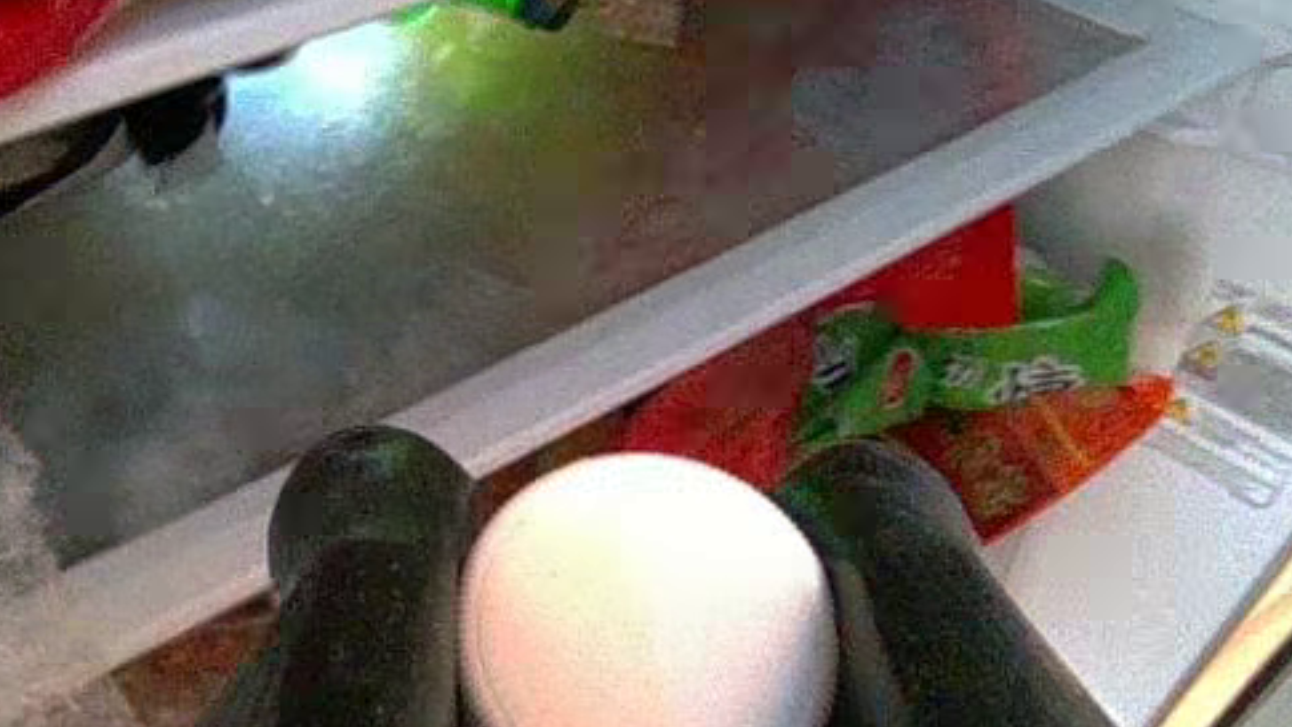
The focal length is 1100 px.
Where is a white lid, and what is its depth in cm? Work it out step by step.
Pixel: (651, 643)
Endpoints: (464, 655), (835, 655)
Span in pixels = 835 - 464 = 371 px
Actual span ~ 2.6 cm
Distance = focal length * actual span / span in pixels = 1100 * 2.6 / 371 = 7.7 cm
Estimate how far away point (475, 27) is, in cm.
52.7
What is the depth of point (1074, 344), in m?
0.49
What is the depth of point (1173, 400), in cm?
58.0
